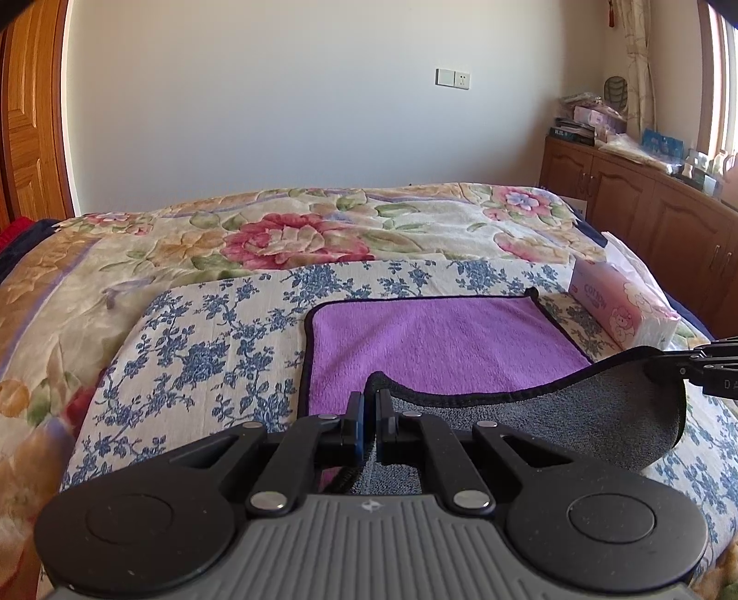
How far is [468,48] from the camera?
1188 mm

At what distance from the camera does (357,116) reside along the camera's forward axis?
52.23 inches

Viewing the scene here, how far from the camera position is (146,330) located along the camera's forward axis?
31.9 cm

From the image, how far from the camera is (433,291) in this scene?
16.60 inches

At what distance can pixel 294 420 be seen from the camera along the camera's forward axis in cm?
24.3

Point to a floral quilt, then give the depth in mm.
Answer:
(295, 236), 607 mm

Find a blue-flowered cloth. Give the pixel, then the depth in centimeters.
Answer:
[208,351], 30.3 centimeters

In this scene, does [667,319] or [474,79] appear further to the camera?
[474,79]

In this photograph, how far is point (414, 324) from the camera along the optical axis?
0.35 metres

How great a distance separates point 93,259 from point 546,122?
1964 mm

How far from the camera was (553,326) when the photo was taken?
1.176 ft

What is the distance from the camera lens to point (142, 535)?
4.2 centimetres

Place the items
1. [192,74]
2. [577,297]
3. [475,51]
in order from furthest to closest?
[475,51] → [192,74] → [577,297]

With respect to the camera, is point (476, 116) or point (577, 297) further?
point (476, 116)

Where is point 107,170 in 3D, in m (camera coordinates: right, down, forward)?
(-1.279, -0.719, 1.167)

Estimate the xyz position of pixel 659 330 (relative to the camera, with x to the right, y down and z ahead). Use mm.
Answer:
(338, 12, 301)

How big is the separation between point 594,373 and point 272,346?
0.915 feet

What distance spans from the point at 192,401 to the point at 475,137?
167.2cm

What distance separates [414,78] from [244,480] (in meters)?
1.65
